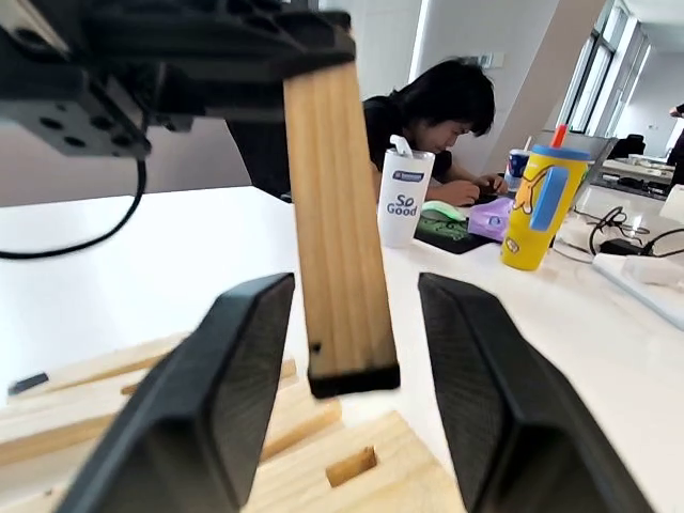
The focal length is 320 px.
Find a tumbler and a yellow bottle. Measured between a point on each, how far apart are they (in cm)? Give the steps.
Tumbler: at (406, 197), depth ≈ 55.6 cm
Yellow bottle: at (537, 204), depth ≈ 51.9 cm
Offset across the image ≈ 20.1 cm
Depth offset = 55.6 - 51.9 = 3.7 cm
Straight-line distance = √(offset across the image² + depth offset²) = √(20.1² + 3.7²) = 20.4 cm
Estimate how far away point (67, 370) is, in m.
0.25
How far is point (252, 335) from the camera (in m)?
0.07
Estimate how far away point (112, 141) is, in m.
0.12
